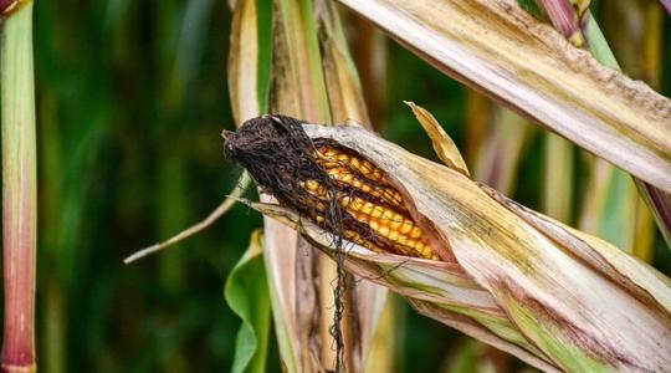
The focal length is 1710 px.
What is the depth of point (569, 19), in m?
0.741
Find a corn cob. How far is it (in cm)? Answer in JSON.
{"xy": [329, 185], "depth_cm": 71.2}
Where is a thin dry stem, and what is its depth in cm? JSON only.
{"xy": [198, 225], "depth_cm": 87.1}
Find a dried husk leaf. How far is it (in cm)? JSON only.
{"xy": [440, 139], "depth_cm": 74.6}
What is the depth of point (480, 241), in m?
0.733
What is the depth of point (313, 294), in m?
0.886
